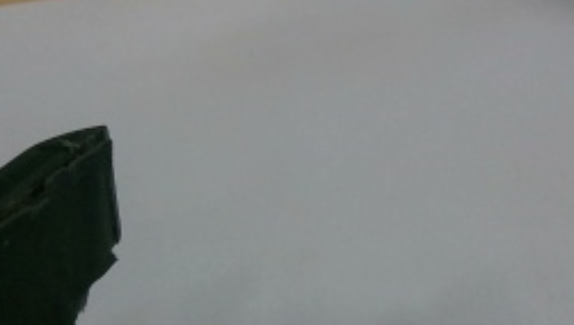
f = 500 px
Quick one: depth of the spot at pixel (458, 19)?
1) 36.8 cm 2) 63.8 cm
1
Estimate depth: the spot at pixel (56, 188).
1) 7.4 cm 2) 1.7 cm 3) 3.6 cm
1
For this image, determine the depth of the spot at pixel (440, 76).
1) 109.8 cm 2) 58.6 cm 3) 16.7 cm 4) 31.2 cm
4
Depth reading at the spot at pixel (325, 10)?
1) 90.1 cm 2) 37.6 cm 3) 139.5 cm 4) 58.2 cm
2
